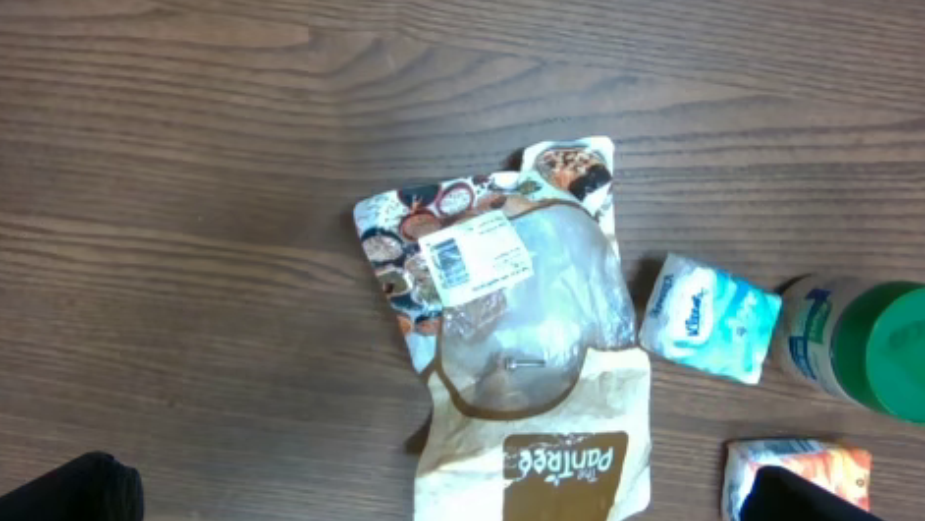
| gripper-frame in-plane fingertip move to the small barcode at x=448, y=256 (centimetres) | right: 0.6; down: 6.1 |
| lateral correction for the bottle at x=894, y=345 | right |
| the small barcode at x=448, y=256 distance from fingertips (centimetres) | 22.2 |
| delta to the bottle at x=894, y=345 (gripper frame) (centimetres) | right: 21.2; down: 8.9; forward: 17.7 |
